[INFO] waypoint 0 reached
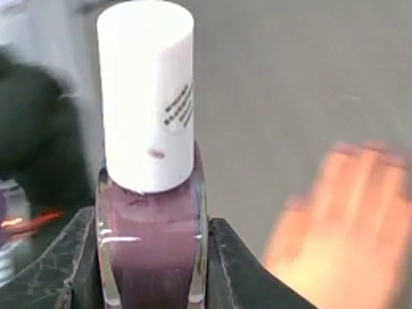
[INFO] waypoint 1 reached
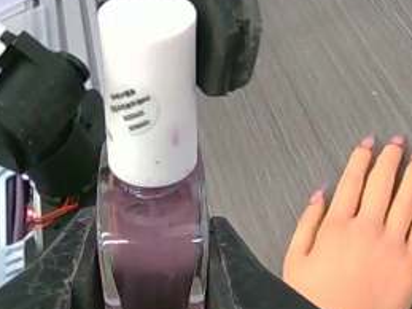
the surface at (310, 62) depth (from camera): 55 cm.
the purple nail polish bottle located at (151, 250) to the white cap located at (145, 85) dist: 3 cm.
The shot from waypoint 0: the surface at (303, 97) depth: 53 cm.
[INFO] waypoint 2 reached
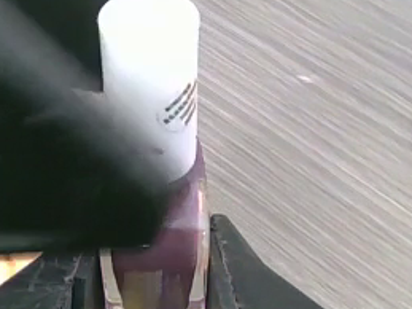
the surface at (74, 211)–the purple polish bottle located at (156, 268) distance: 3 cm.
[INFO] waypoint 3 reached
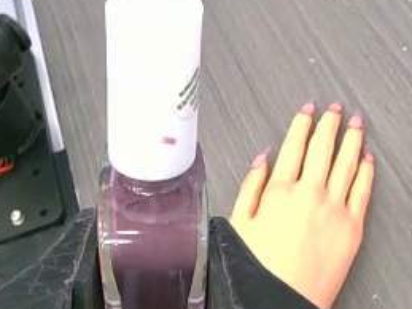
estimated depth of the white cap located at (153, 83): 10 cm.
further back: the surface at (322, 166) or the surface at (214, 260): The surface at (322, 166).
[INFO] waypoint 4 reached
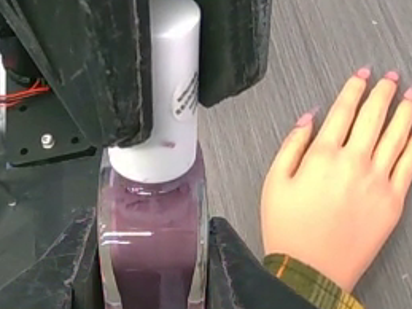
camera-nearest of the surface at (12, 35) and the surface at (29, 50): The surface at (29, 50).
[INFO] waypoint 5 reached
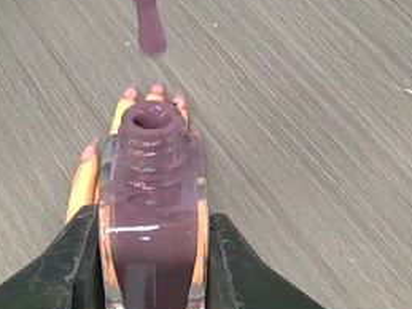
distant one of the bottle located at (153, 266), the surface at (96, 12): The surface at (96, 12).
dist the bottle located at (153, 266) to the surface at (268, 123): 36 cm.
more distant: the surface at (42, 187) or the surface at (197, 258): The surface at (42, 187).
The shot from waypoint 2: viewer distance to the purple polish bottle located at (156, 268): 11 cm.
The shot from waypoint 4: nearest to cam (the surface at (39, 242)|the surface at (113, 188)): The surface at (113, 188).
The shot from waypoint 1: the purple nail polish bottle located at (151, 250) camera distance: 11 cm.
